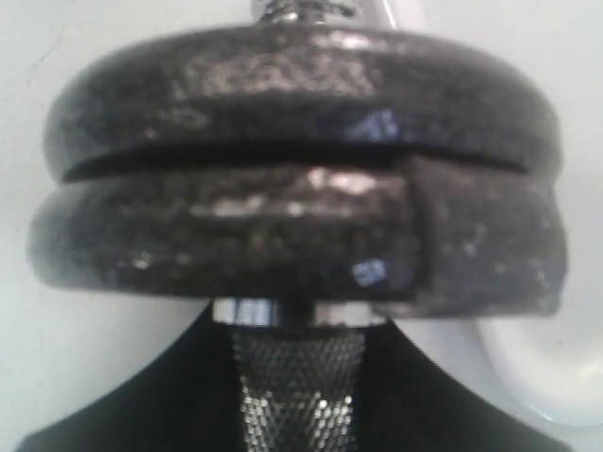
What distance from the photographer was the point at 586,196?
157 millimetres

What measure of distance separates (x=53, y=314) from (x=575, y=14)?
0.20m

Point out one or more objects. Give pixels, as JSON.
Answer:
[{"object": "black plate", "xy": [283, 250]}]

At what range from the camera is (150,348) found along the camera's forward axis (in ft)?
0.43

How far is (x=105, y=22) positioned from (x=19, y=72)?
30 millimetres

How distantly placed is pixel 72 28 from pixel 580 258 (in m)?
0.18

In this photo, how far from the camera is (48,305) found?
129mm

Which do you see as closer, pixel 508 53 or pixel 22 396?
pixel 22 396

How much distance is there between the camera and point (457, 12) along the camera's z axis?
166 millimetres

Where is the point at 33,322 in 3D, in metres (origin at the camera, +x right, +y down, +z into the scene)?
(-0.072, 0.026, 0.127)

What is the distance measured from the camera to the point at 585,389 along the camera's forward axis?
0.14 meters

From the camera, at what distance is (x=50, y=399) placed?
12.5 centimetres

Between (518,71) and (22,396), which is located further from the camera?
(518,71)

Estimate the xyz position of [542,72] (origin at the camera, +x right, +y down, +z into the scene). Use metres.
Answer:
(0.085, -0.054, 0.164)

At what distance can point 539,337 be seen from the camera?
0.475 ft

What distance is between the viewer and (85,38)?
0.479 ft

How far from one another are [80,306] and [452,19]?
0.504 ft
